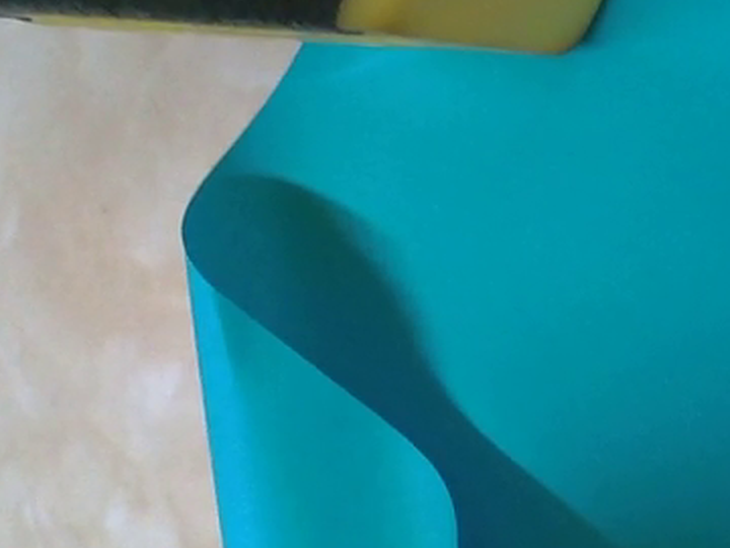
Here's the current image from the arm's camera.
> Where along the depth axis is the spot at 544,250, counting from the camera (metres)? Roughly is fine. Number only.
0.10
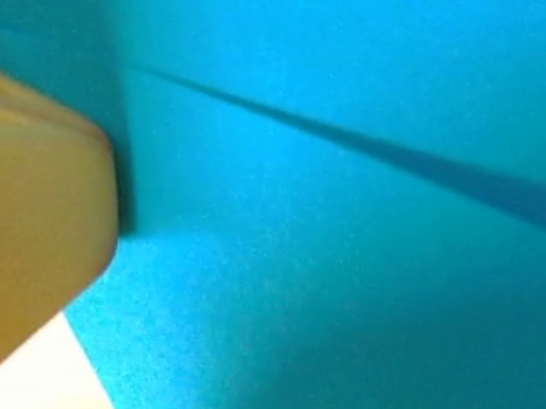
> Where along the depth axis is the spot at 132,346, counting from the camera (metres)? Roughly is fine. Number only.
0.08
